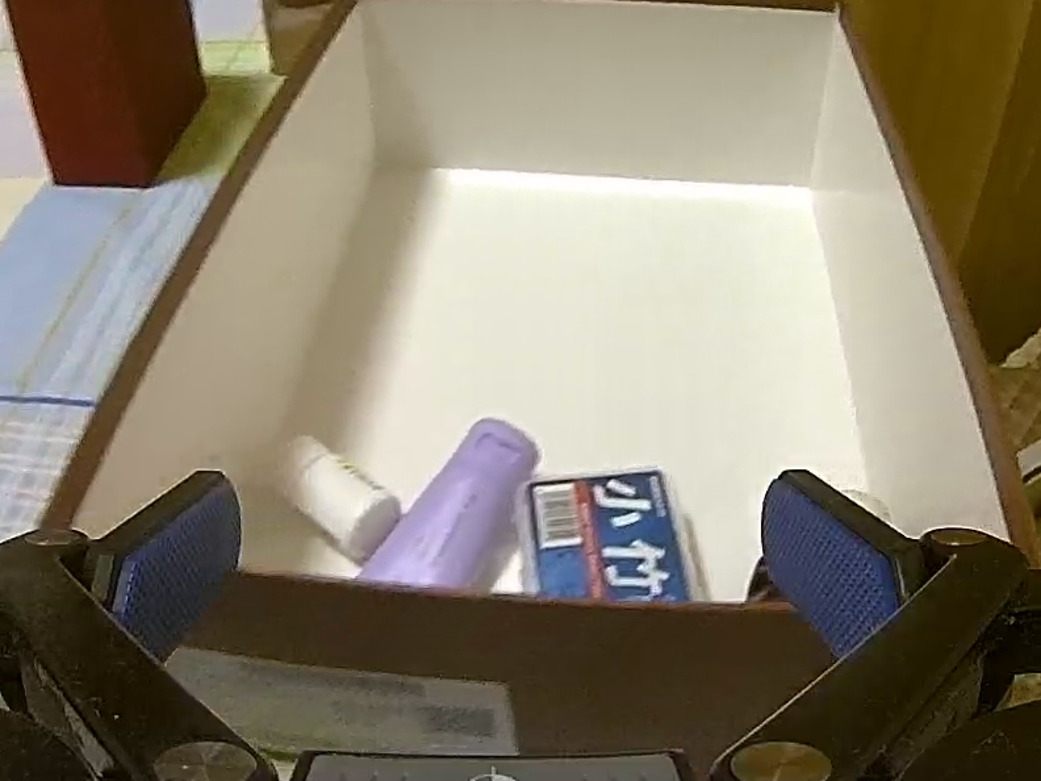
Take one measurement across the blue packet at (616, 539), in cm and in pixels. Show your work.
Actual span ≈ 5.1 cm
Opposite edges: (529, 546), (681, 535)
Span in pixels = √((681 − 529)² + (546 − 535)²) = 152 px
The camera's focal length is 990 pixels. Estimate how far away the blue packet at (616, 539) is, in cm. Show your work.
Depth = focal length × actual span ÷ span in pixels = 990 × 5.1 ÷ 152 = 33.2 cm
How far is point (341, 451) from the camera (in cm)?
39.0
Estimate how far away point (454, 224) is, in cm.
50.6
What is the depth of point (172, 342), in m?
0.29
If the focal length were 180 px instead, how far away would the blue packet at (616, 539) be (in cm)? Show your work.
Depth = focal length × actual span ÷ span in pixels = 180 × 5.1 ÷ 152 = 6.0 cm
